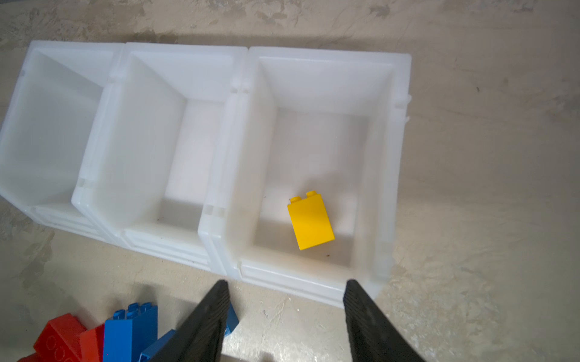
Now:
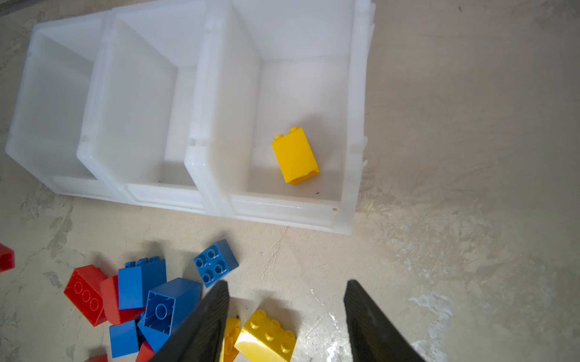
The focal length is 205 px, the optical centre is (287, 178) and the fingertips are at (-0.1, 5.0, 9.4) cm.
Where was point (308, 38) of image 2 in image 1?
[333, 100]
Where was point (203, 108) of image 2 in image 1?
[222, 173]
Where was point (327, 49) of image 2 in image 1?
[350, 110]
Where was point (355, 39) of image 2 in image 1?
[391, 130]
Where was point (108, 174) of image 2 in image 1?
[105, 221]
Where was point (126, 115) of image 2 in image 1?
[130, 155]
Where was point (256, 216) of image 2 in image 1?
[265, 281]
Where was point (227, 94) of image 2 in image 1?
[247, 155]
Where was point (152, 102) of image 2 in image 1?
[158, 138]
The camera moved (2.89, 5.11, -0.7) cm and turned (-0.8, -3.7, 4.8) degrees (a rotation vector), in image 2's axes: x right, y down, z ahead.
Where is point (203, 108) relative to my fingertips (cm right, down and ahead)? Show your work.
In image 1: (222, 173)
Lens distortion: small
Corrected for the turn = (222, 173) rotated by (0.8, 3.7, -4.8) degrees = (236, 175)
Disparity in y = 175 - 108 = 67 px
Pixels from centre = 175 - 178 = -3 px
Depth = (focal length × move down - pixels from centre × move ahead) / disparity = (205 × 5.11 - (-3) × (-0.7)) / 67 = (1047.55 - 2.1) / 67 = 1045.45 / 67 = 15.6 cm
Right of the camera ≈ -6.4 cm
Down from the camera ≈ -5.0 cm
From the fingertips = (right, down, depth) - fingertips = (-6.4, -5.0, 15.6) - (-0.1, 5.0, 9.4) = (-6.3, -10.0, 6.2) cm
Between the fingers? no
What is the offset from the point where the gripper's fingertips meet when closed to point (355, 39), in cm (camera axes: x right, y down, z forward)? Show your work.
In image 1: (391, 130)
Lens distortion: small
Corrected for the turn = (391, 130) rotated by (0.8, 3.7, -4.8) degrees = (404, 116)
Disparity in y = 116 - 39 = 77 px
Pixels from centre = 116 - 178 = -62 px
Depth = (focal length × move down - pixels from centre × move ahead) / disparity = (205 × 5.11 - (-62) × (-0.7)) / 77 = (1047.55 - 43.4) / 77 = 1004.15 / 77 = 13.0 cm
Right of the camera ≈ 4.4 cm
Down from the camera ≈ -8.3 cm
From the fingertips = (right, down, depth) - fingertips = (4.4, -8.3, 13.0) - (-0.1, 5.0, 9.4) = (4.5, -13.3, 3.6) cm
Between the fingers? no
